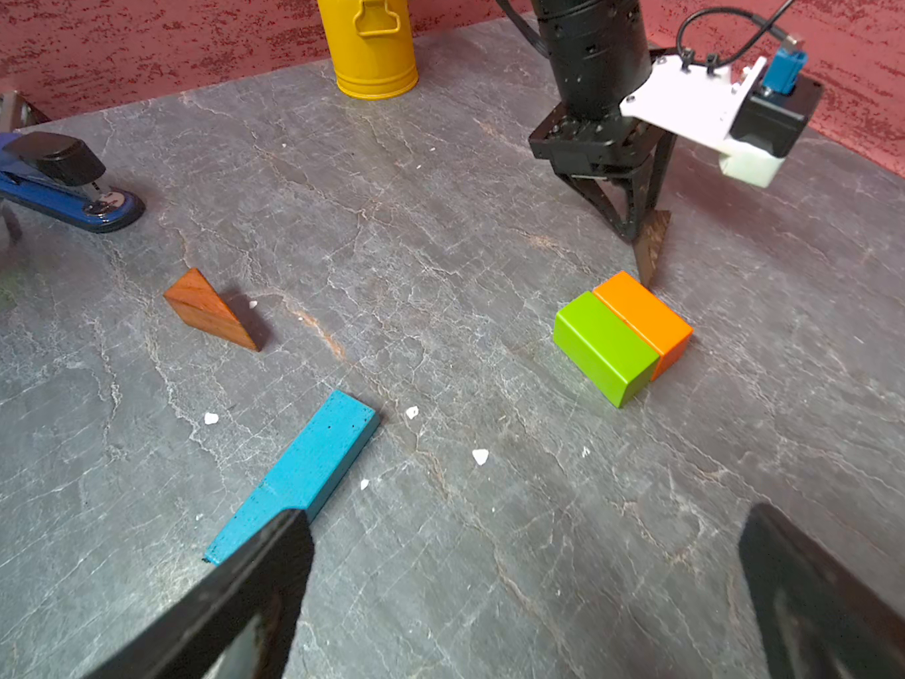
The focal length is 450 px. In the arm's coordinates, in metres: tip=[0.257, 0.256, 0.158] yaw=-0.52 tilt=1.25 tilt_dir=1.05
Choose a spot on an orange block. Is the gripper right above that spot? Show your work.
Orange block: pixel (666, 332)
Where the gripper would land: (517, 655)
Error right in the image ≈ 0.088 m
Error up in the image ≈ 0.142 m
Image right, in the arm's axes = (cos(yaw), sin(yaw)) = (cos(-0.52), sin(-0.52)) = (0.868, -0.497)
Image up, in the arm's axes = (-sin(yaw), cos(yaw)) = (0.497, 0.868)
Move = error right · image right + error up · image up = 0.088 · (0.868, -0.497) + 0.142 · (0.497, 0.868) = (0.147, 0.080) m
Target = tip + move = (0.257, 0.256) + (0.147, 0.080) = (0.404, 0.336) m
Length of the move = √(0.147² + 0.080²) = 0.167 m
Lined up (within 0.02 m)? 0.167 ≥ 0.02, so no
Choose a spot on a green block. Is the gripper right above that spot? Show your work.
Green block: pixel (600, 343)
Where the gripper would land: (517, 655)
Error right in the image ≈ 0.047 m
Error up in the image ≈ 0.134 m
Image right, in the arm's axes = (cos(yaw), sin(yaw)) = (cos(-0.52), sin(-0.52)) = (0.868, -0.497)
Image up, in the arm's axes = (-sin(yaw), cos(yaw)) = (0.497, 0.868)
Move = error right · image right + error up · image up = 0.047 · (0.868, -0.497) + 0.134 · (0.497, 0.868) = (0.107, 0.093) m
Target = tip + move = (0.257, 0.256) + (0.107, 0.093) = (0.364, 0.349) m
Length of the move = √(0.107² + 0.093²) = 0.142 m
Lined up (within 0.02 m)? 0.142 ≥ 0.02, so no
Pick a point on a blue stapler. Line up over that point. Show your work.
Blue stapler: pixel (38, 169)
Where the gripper would land: (517, 655)
Error right in the image ≈ -0.356 m
Error up in the image ≈ 0.249 m
Image right, in the arm's axes = (cos(yaw), sin(yaw)) = (cos(-0.52), sin(-0.52)) = (0.868, -0.497)
Image up, in the arm's axes = (-sin(yaw), cos(yaw)) = (0.497, 0.868)
Move = error right · image right + error up · image up = -0.356 · (0.868, -0.497) + 0.249 · (0.497, 0.868) = (-0.185, 0.393) m
Target = tip + move = (0.257, 0.256) + (-0.185, 0.393) = (0.072, 0.649) m
Length of the move = √((-0.185)² + 0.393²) = 0.434 m
Already lined up (within 0.02 m)? 0.434 ≥ 0.02, so no
